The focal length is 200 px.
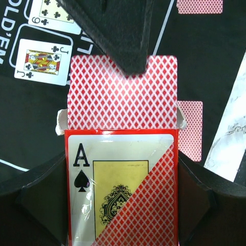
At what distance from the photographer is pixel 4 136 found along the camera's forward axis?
33.1 centimetres

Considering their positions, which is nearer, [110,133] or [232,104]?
[110,133]

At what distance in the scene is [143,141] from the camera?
110 mm

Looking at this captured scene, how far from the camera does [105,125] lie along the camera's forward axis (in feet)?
0.374

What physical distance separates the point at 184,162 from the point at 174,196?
2.0cm

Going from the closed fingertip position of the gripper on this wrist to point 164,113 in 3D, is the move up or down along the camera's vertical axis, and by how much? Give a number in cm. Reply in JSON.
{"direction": "up", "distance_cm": 2.6}

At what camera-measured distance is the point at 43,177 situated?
0.089 m

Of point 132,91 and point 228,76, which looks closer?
point 132,91

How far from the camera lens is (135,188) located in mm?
111

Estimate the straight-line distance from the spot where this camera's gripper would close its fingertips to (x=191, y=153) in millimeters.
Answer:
174

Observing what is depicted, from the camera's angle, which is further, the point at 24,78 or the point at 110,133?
the point at 24,78

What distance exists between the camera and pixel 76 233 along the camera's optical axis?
0.373 ft

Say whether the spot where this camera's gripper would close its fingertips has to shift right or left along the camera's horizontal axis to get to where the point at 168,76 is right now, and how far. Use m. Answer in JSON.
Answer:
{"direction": "right", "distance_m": 0.025}

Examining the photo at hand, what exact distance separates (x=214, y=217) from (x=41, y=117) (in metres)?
0.307

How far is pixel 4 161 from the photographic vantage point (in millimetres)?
331

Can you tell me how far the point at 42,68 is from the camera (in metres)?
0.321

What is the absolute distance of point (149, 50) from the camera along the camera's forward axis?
11.74 inches

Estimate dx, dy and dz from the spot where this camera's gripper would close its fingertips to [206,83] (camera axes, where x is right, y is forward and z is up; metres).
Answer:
(0.121, 0.137, 0.078)

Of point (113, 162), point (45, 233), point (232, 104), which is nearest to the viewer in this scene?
point (45, 233)

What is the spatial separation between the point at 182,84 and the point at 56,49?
20.1 centimetres

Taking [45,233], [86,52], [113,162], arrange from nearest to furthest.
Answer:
1. [45,233]
2. [113,162]
3. [86,52]

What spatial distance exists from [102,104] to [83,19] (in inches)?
1.71

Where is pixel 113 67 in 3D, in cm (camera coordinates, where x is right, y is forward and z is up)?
(-0.5, 11.5, 3.1)

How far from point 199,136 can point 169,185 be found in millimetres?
199

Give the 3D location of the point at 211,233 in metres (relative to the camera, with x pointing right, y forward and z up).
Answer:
(0.030, 0.065, -0.038)

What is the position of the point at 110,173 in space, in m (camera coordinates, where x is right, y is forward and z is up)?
(-0.007, 0.112, -0.028)

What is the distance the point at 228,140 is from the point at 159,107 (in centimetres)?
21.9
